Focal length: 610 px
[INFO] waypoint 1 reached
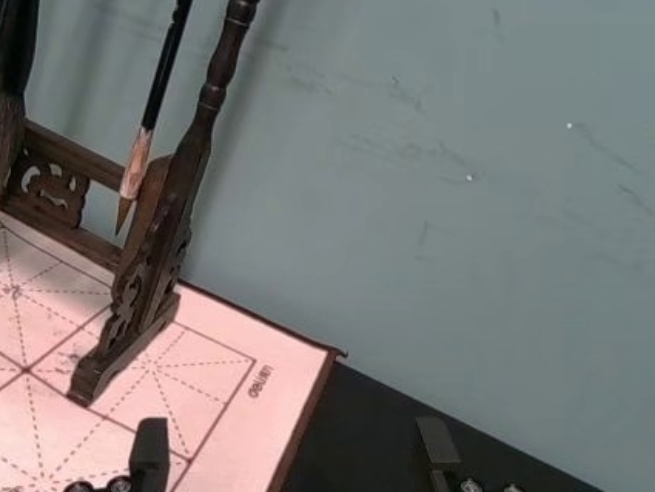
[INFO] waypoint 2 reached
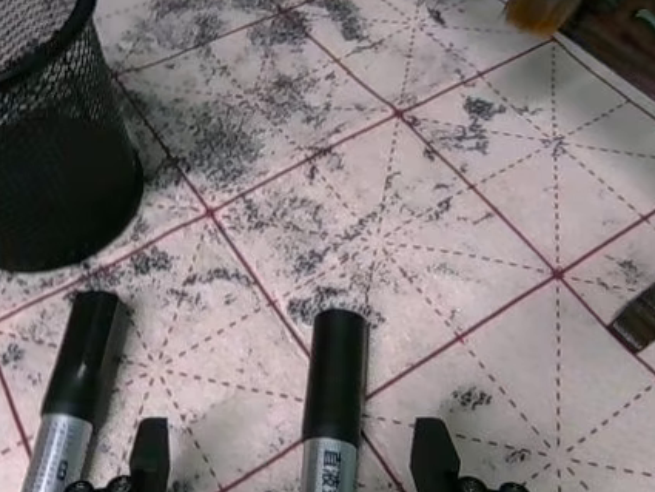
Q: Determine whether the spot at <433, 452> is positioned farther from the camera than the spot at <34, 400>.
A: nope
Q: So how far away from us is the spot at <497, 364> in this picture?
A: about 22.2 centimeters
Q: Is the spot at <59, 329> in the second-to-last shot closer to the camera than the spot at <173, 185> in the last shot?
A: nope
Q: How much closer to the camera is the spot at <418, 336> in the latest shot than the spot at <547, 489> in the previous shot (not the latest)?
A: 16.3 centimeters
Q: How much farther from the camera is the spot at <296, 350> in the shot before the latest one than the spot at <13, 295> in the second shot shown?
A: 18.5 centimeters
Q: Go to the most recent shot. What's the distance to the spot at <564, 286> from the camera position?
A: about 24.1 centimeters
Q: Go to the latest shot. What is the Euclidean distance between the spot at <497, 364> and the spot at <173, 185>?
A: about 14.8 centimeters
